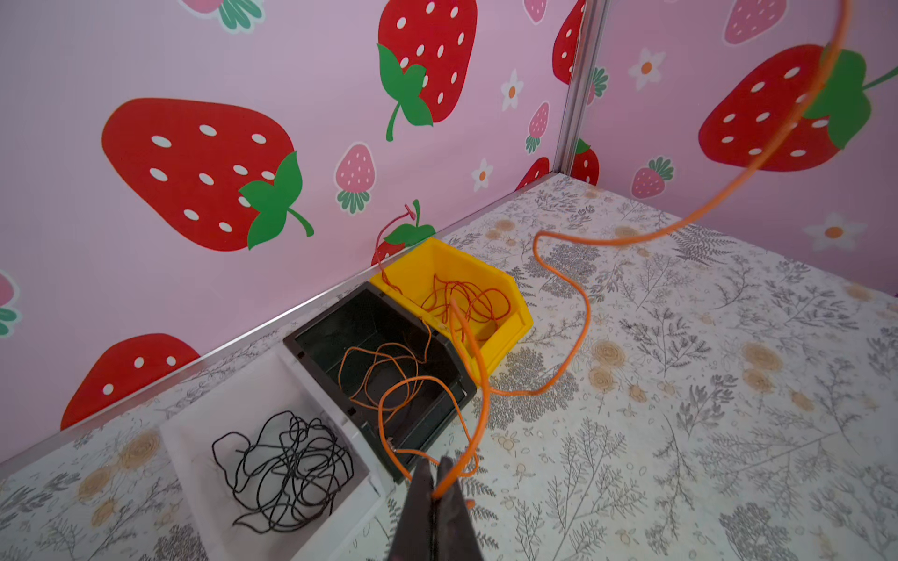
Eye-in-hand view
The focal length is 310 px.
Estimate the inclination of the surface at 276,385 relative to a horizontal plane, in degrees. 80
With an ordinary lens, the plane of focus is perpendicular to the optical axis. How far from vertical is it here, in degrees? 41
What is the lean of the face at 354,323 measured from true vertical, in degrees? 1
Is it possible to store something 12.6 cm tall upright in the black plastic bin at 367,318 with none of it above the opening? no
